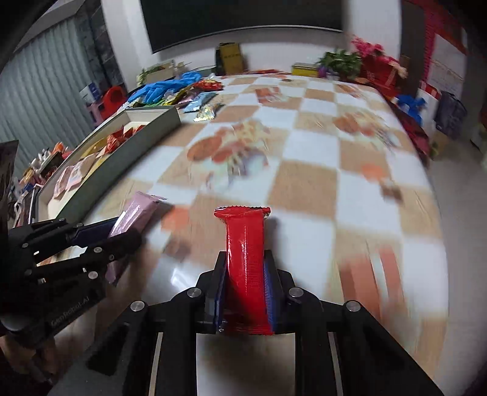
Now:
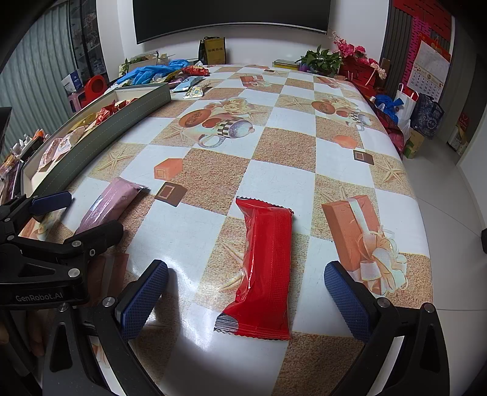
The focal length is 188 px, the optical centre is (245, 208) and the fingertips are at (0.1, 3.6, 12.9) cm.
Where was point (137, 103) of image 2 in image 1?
[144, 131]
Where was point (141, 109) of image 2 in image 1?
[149, 137]
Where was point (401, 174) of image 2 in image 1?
[430, 208]
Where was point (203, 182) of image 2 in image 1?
[210, 242]
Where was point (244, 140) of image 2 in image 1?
[257, 181]
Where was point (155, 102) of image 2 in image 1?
[164, 129]
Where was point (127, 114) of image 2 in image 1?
[135, 144]
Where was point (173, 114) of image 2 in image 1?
[183, 142]
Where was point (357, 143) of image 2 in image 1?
[385, 173]
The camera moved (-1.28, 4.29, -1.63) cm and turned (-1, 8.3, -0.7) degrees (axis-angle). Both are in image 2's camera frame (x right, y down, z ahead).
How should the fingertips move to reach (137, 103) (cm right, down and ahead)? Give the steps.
Match in image 1: (144, 131)
Lens distortion: too large to triangulate
Depth by eye: about 20.5 cm
Right of the camera: about -15.5 cm
Down from the camera: about -15.0 cm
Offset = (right, down, depth) - fingertips = (-15.5, -15.0, 20.5) - (0.1, 3.6, 12.9) = (-15.6, -18.6, 7.6) cm
Between the fingers? no
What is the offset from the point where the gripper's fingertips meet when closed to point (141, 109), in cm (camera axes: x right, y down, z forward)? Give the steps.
Match in image 1: (149, 137)
Lens distortion: too large to triangulate
Depth by eye: about 21.8 cm
Right of the camera: about -15.3 cm
Down from the camera: about -14.6 cm
Offset = (right, down, depth) - fingertips = (-15.3, -14.6, 21.8) - (0.1, 3.6, 12.9) = (-15.4, -18.2, 8.9) cm
Between the fingers? no
